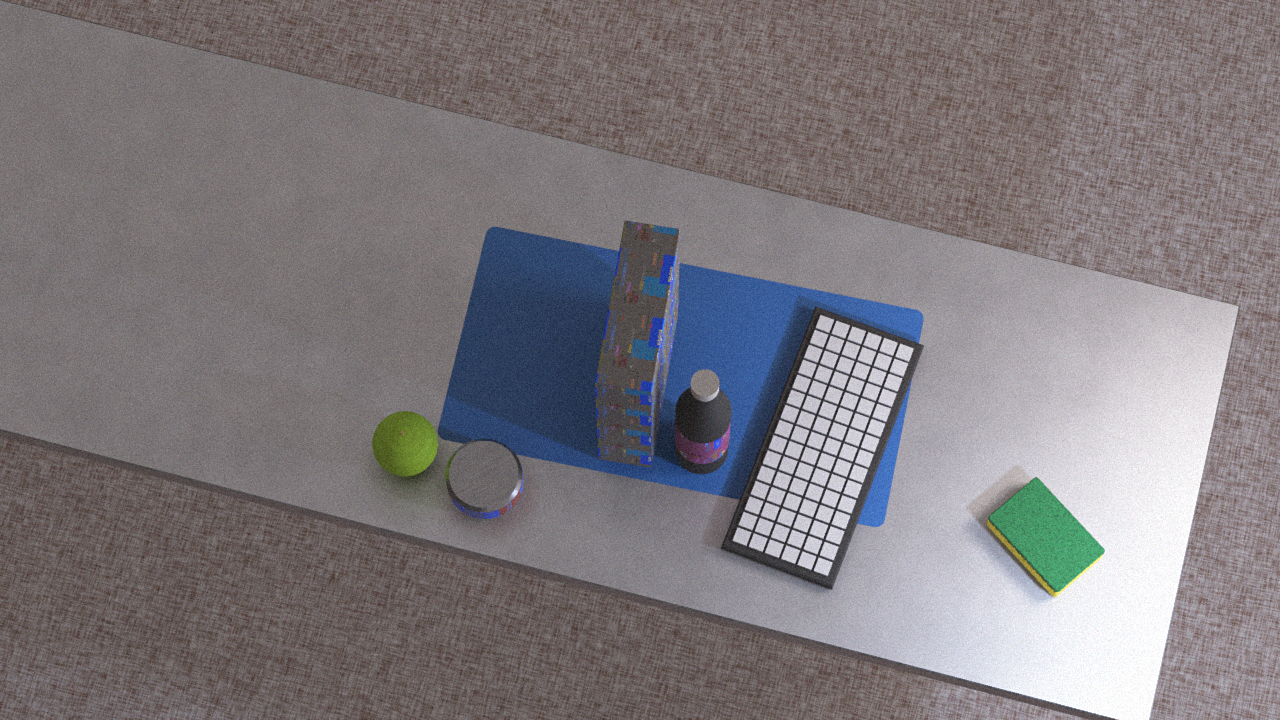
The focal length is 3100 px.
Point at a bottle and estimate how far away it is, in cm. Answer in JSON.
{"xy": [702, 424], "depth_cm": 329.7}
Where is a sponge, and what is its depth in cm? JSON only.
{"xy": [1045, 537], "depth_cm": 339.3}
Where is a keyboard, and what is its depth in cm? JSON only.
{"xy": [822, 448], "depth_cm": 343.9}
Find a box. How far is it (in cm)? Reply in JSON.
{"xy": [637, 343], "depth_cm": 321.0}
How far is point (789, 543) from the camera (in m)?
3.401
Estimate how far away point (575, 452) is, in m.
3.453
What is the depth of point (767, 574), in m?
3.408
